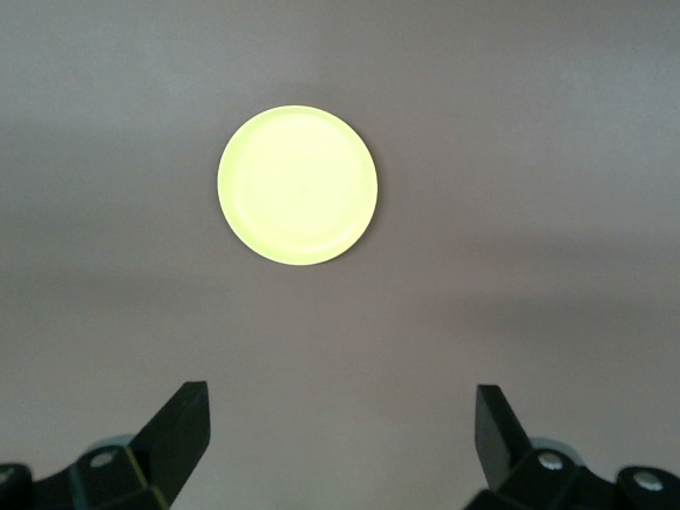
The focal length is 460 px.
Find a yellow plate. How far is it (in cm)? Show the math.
Pixel: (298, 181)
Edge pixels: (218, 185), (376, 185)
Size in the image = 376 - 218 = 158 px
Real size ≈ 18.5 cm
Distance from the camera = focal length · real size / size in the image = 460 · 18.5 / 158 = 53.9 cm
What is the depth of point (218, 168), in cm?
53.8
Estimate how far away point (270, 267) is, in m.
0.559
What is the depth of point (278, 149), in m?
0.529
